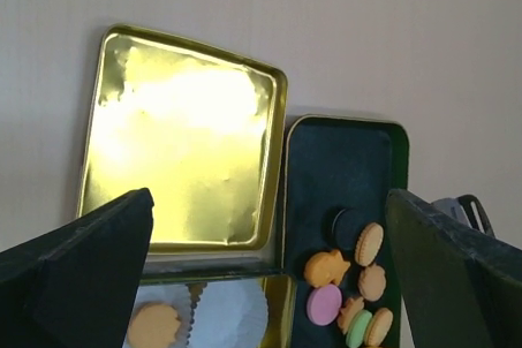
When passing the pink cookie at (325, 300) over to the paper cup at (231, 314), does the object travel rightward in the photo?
No
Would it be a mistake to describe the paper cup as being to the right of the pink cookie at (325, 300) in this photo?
Yes
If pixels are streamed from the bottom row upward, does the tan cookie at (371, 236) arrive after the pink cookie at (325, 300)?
Yes
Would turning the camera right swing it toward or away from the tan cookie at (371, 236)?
Toward
